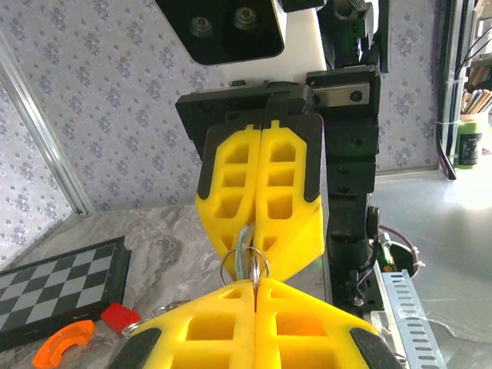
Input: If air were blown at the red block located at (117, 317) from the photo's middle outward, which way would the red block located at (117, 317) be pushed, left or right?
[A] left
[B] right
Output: [A]
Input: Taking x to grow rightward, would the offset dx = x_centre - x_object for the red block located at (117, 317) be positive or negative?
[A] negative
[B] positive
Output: [B]
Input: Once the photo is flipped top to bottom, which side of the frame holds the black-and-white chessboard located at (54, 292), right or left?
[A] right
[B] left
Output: [B]
